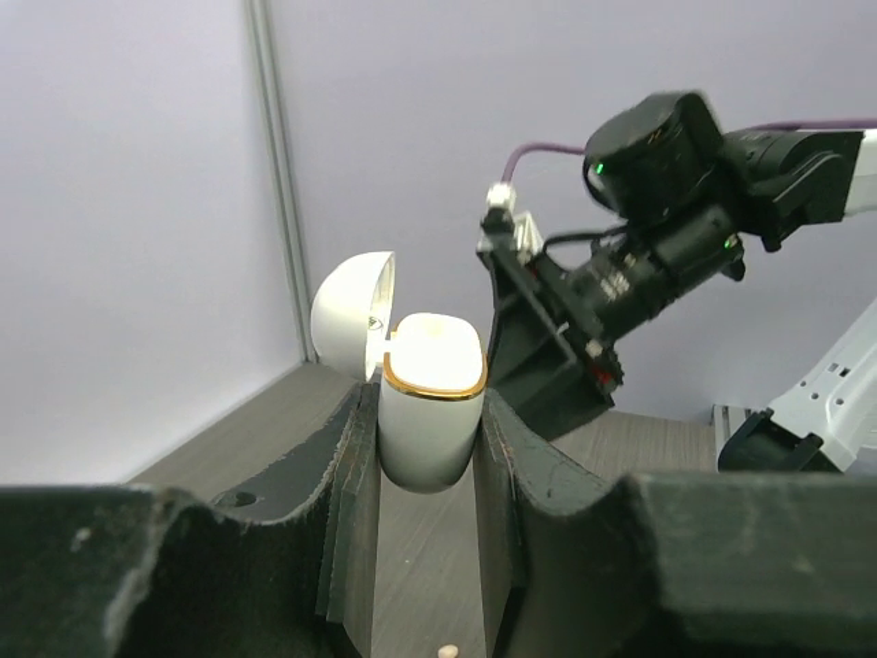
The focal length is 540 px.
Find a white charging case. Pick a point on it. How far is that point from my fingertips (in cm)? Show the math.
Where the fingertips would meet: pixel (427, 397), depth ≈ 14.9 cm
White charging case: pixel (433, 362), depth ≈ 11.2 cm
Ahead = object depth - fingertip depth = 11.2 - 14.9 = -3.7 cm
Right of the fingertips ≈ 0.2 cm
Down from the fingertips ≈ -1.2 cm
Distance = √(ahead² + right² + down²) = √((-3.7)² + 0.2² + (-1.2)²) = 3.9 cm
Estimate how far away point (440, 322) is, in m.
0.125
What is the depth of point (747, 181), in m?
0.320
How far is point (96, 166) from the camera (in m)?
0.662
